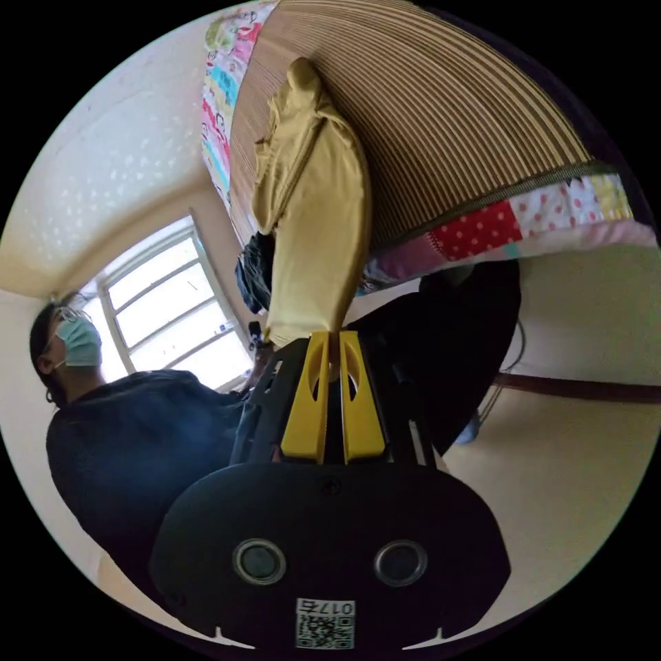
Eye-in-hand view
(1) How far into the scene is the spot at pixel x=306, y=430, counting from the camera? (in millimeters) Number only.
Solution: 65
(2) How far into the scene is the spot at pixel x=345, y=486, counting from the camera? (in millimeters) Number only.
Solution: 44
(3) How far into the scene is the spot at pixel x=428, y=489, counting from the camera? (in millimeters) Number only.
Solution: 41
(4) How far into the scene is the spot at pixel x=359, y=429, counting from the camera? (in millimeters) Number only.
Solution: 66
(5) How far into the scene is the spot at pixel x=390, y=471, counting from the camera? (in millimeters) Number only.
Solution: 47
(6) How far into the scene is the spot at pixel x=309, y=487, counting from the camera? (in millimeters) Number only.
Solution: 43
